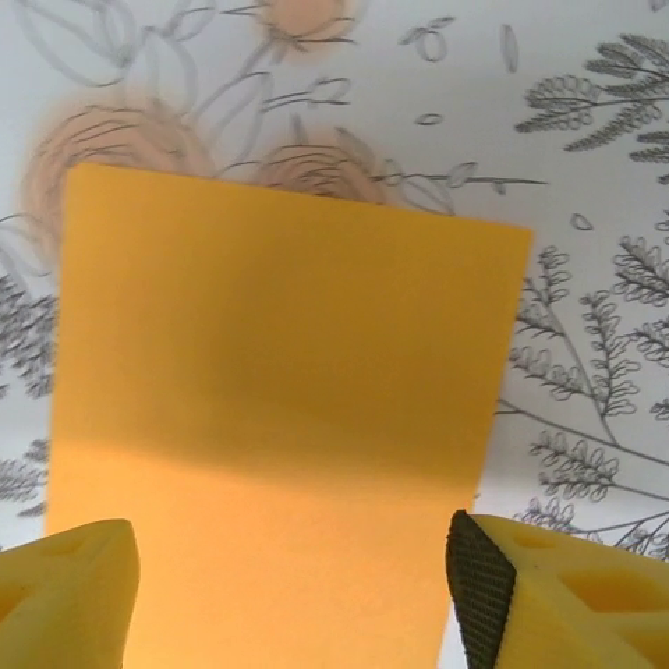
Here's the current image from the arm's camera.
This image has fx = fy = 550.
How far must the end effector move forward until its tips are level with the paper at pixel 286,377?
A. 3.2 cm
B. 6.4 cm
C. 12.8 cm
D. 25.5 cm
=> A
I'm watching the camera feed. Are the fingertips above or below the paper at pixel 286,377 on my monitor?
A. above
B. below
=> B
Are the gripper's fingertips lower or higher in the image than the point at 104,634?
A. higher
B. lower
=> A
